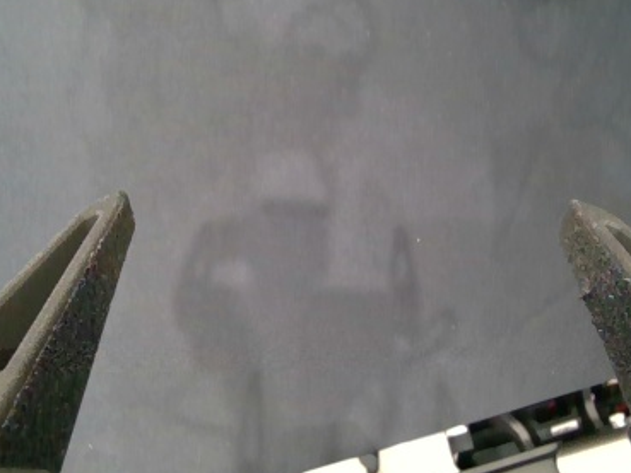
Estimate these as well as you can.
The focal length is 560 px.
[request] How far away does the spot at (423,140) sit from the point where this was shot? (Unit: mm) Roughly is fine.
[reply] Its depth is about 308 mm.
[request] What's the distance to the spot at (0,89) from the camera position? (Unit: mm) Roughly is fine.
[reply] The camera is 284 mm from the spot at (0,89).
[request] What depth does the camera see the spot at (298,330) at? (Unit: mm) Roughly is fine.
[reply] Approximately 311 mm.
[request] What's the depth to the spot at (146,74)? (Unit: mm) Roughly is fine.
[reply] Maybe 290 mm.
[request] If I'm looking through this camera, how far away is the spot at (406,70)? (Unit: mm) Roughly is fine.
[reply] Somewhere near 303 mm.
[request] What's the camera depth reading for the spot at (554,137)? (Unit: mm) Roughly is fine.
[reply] Somewhere near 314 mm.
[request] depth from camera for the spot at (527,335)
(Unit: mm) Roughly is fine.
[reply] The depth is 323 mm.
